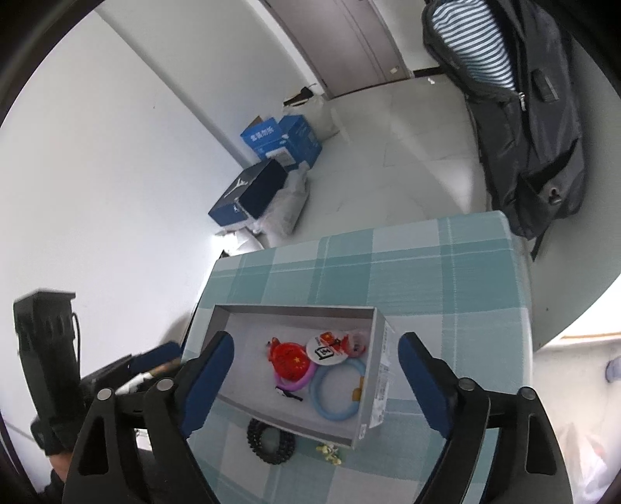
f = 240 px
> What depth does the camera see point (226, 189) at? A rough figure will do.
1128 mm
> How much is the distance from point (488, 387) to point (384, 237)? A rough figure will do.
184 mm
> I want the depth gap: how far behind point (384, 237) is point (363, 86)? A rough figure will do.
1480 mm
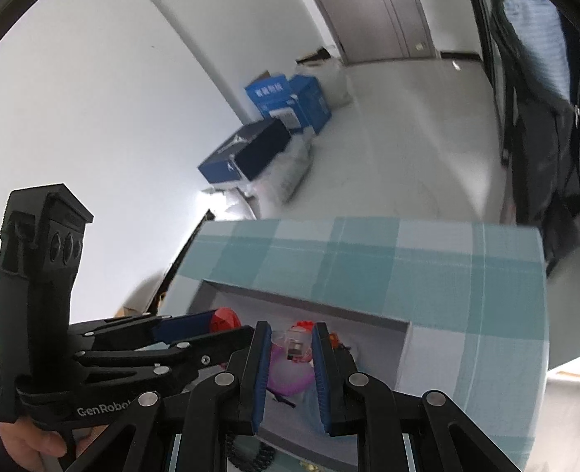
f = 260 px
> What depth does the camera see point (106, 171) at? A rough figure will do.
729 mm
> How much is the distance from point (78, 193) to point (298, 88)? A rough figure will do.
1047 mm
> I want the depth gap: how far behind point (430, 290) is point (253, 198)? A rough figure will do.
852 mm
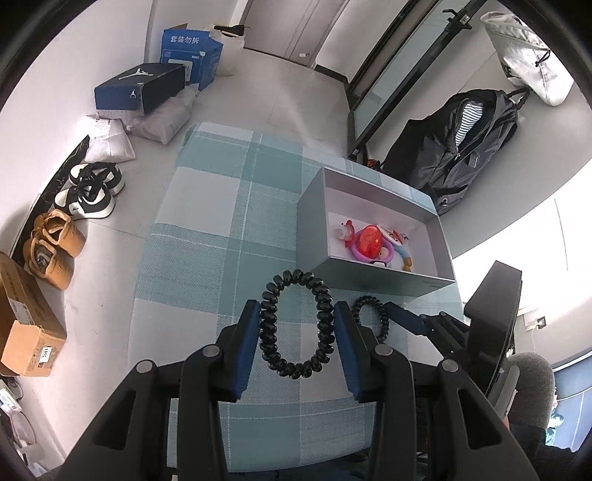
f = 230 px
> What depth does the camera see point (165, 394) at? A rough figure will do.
60 mm
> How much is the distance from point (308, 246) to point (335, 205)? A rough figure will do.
78 mm
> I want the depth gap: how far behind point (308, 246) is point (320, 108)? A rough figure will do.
1096 mm
